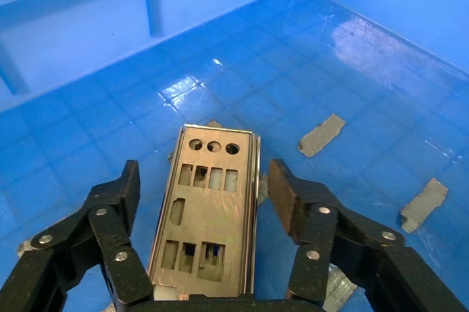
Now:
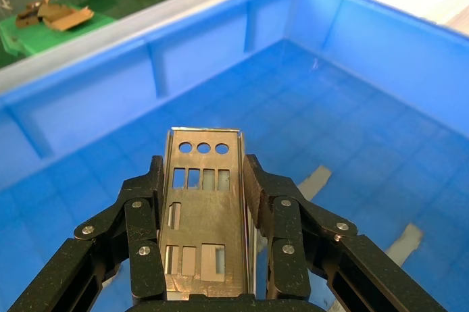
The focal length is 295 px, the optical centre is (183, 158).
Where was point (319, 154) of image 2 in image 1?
[331, 103]
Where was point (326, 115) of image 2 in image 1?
[339, 64]
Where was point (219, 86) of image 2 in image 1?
[221, 29]
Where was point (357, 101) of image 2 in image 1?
[374, 51]
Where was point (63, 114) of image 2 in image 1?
[39, 42]
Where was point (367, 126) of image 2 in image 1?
[385, 77]
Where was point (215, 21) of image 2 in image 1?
out of view
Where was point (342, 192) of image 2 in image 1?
[356, 144]
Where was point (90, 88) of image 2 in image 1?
[72, 12]
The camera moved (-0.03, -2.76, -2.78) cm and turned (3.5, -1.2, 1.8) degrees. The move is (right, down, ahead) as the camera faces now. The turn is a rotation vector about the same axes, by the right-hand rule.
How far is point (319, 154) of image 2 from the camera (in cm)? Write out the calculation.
In image 1: (331, 103)
Lens distortion: small
With the camera's turn undone = (331, 103) rotated by (-3.5, 1.2, -1.8) degrees = (336, 116)
Disparity in y = 116 − 154 = -38 px
Pixels from centre = 116 − 158 = -42 px
Depth = (focal length × move down − pixels from centre × move ahead) / disparity = (295 × (-2.76) − (-42) × (-2.78)) / (-38) = (-814.2 − 116.76) / (-38) = -930.96 / (-38) = 24.5 cm
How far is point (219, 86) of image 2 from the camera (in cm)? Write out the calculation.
In image 1: (221, 29)
Lens distortion: small
With the camera's turn undone = (221, 29) rotated by (-3.5, 1.2, -1.8) degrees = (223, 48)
Disparity in y = 48 − 86 = -38 px
Pixels from centre = 48 − 158 = -110 px
Depth = (focal length × move down − pixels from centre × move ahead) / disparity = (295 × (-2.76) − (-110) × (-2.78)) / (-38) = (-814.2 − 305.8) / (-38) = -1120 / (-38) = 29.5 cm
